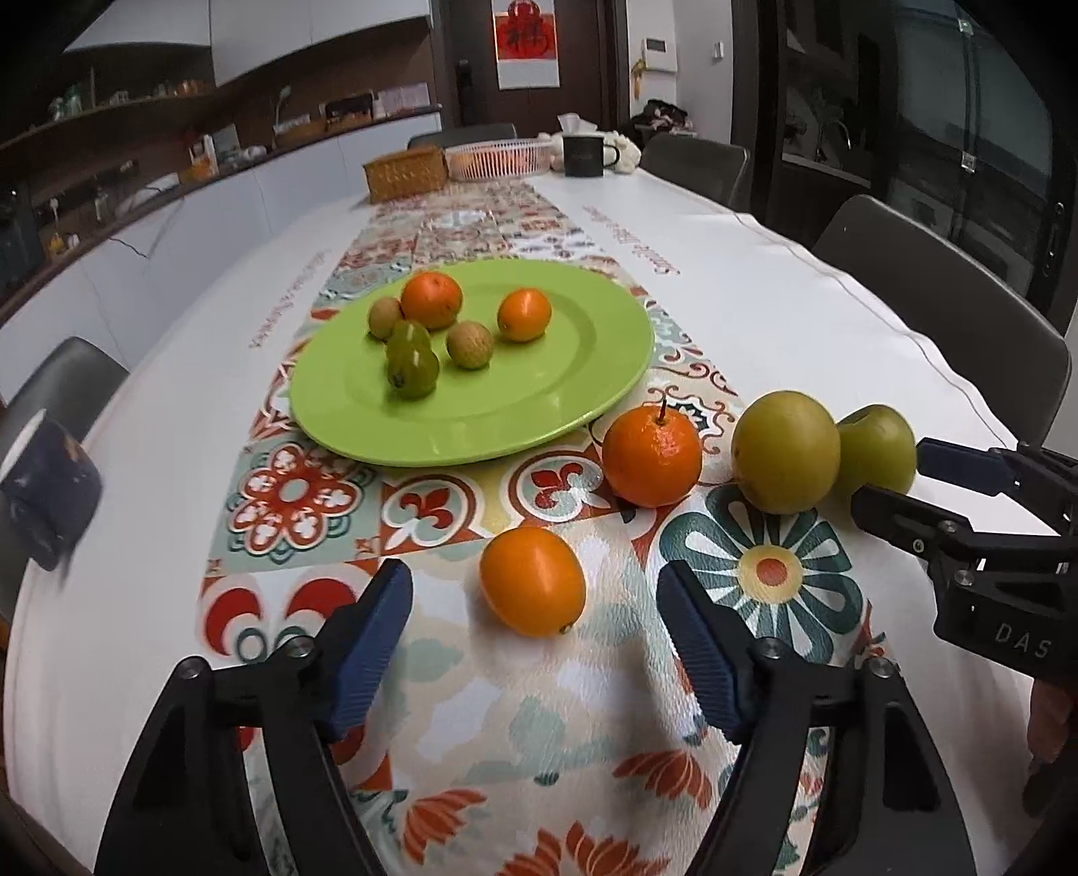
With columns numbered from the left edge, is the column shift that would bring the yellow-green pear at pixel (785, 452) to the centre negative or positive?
negative

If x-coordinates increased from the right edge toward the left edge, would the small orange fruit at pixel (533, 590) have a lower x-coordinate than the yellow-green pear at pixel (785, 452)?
no

